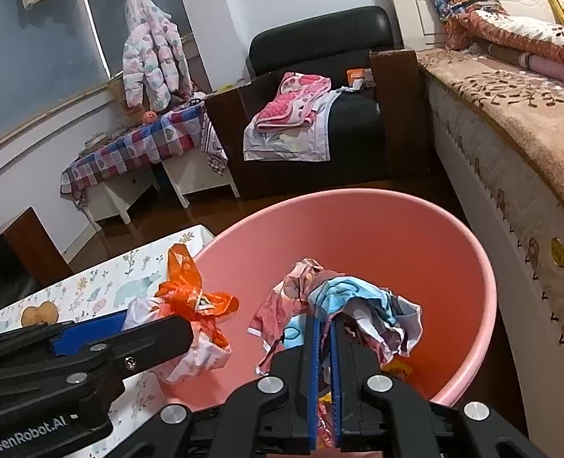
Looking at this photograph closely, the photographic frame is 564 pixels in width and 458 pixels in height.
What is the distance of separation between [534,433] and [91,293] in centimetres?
68.1

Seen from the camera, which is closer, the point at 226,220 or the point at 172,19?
the point at 226,220

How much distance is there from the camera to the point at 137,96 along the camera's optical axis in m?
1.52

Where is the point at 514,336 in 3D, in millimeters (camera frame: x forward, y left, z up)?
(429, -417, -195)

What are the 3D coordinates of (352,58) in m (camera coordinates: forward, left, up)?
(1.403, -0.334, 0.877)

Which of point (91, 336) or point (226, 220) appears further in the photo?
point (226, 220)

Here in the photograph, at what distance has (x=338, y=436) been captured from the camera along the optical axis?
0.06m

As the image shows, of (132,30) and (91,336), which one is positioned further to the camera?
(132,30)

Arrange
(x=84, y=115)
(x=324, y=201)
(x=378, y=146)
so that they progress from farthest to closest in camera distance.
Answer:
(x=84, y=115) > (x=378, y=146) > (x=324, y=201)

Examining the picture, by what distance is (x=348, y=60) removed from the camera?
4.617 ft

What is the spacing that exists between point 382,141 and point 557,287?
38.77 inches

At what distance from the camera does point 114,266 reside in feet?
1.20

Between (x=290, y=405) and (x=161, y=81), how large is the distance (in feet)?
6.11

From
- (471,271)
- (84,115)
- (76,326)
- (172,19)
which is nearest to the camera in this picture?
(76,326)

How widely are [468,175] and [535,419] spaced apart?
607 mm

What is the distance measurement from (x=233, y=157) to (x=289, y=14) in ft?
3.29

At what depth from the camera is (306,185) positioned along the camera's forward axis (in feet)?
4.54

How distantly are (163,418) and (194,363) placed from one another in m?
0.08

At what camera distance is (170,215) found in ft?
5.80

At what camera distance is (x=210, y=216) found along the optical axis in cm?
155.7

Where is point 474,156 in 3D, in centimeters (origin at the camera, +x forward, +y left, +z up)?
(61.5, -43.9, 17.6)

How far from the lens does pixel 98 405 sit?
69 mm

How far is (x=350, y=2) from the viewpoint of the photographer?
4.728 feet
